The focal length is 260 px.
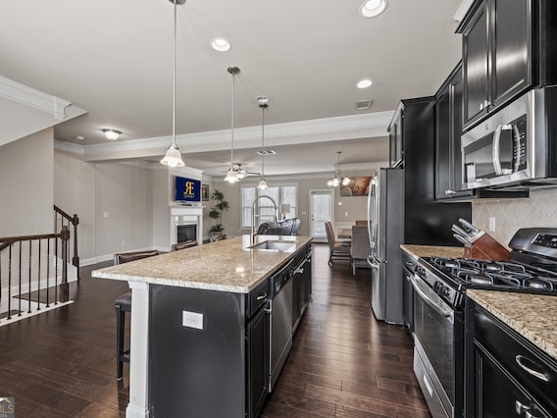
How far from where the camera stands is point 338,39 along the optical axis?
7.38 feet

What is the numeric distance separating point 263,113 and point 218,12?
1916 mm

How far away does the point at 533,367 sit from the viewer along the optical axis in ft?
2.87

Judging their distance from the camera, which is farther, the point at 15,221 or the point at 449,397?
the point at 15,221

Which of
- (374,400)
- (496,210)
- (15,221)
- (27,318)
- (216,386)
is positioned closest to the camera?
(216,386)

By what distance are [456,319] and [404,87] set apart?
269 cm

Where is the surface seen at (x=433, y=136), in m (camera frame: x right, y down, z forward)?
(1.64, -0.77, 2.90)

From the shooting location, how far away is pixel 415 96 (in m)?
3.38

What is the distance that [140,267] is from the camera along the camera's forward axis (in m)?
1.67

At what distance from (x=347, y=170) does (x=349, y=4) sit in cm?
717

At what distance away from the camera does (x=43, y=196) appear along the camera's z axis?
3791 mm

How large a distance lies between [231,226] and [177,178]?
3689 mm

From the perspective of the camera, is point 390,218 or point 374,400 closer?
point 374,400

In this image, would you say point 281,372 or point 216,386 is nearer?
point 216,386

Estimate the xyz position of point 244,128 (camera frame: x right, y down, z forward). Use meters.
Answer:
(-0.58, -1.36, 4.43)

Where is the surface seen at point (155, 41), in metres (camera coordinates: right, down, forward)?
(-1.06, -1.43, 2.21)

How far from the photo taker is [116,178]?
6.31 meters

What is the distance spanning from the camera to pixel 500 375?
3.40 ft

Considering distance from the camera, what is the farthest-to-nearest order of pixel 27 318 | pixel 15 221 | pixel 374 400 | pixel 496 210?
pixel 15 221, pixel 27 318, pixel 496 210, pixel 374 400

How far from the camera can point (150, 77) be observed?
2.80m

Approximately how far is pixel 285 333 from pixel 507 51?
2.21m

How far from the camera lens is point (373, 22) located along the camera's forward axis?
2045mm

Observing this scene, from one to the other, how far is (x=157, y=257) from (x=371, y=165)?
303 inches
